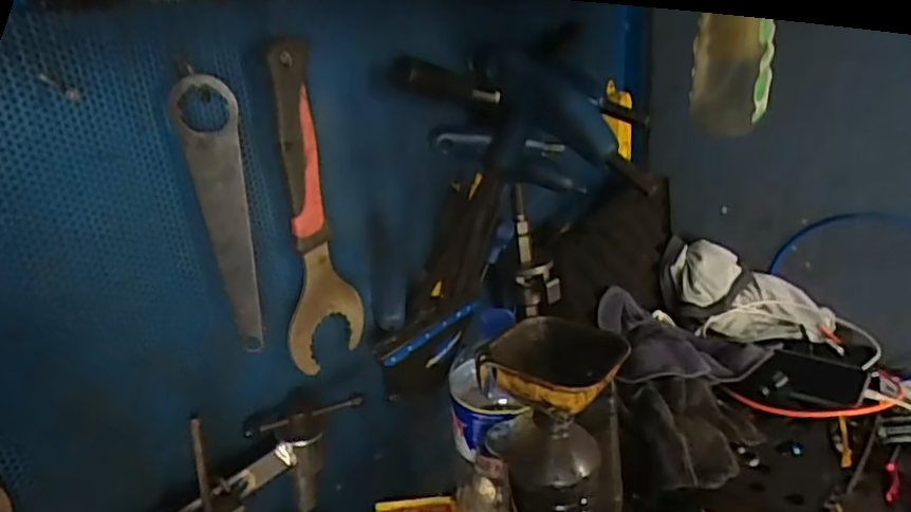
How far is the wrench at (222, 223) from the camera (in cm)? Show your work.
Edges: (179, 79), (262, 344)
Real size across the view ≈ 18.3 cm
Apparent size = √((262 - 179)² + (344 - 79)²) = 278 px
Focal length ≈ 650 px
Depth = focal length × real size / apparent size = 650 × 18.3 / 278 = 42.8 cm
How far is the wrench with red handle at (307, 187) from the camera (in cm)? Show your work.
Edges: (294, 39), (319, 372)
Real size across the view ≈ 25.4 cm
Apparent size = √((319 - 294)² + (372 - 39)²) = 334 px
Depth = focal length × real size / apparent size = 650 × 25.4 / 334 = 49.4 cm
